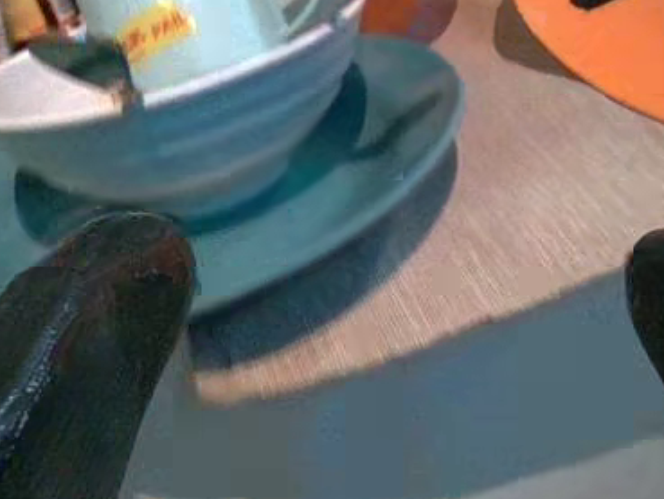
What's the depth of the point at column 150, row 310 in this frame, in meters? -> 0.089 m
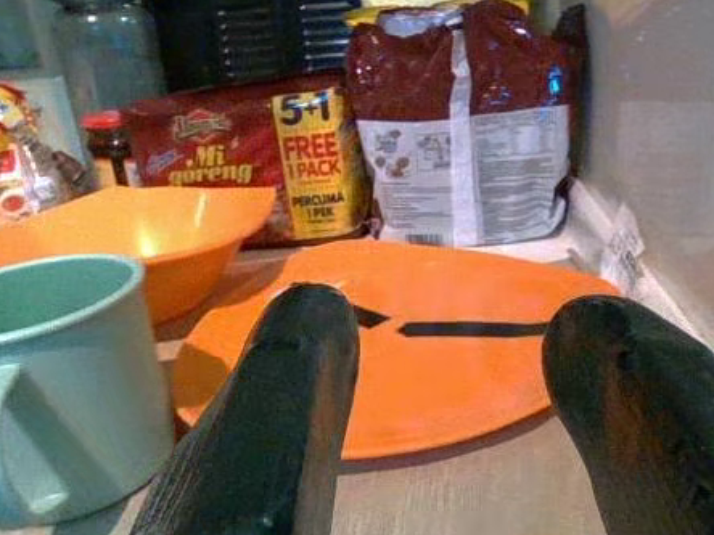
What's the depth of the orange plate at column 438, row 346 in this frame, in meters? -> 0.338 m
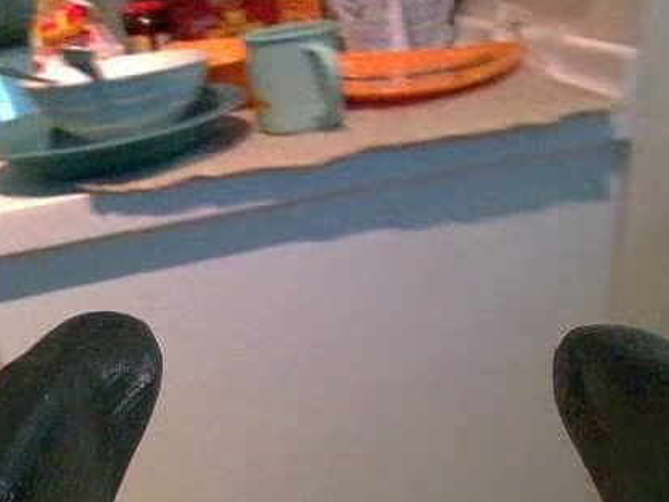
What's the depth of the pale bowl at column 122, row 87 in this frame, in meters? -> 0.511 m
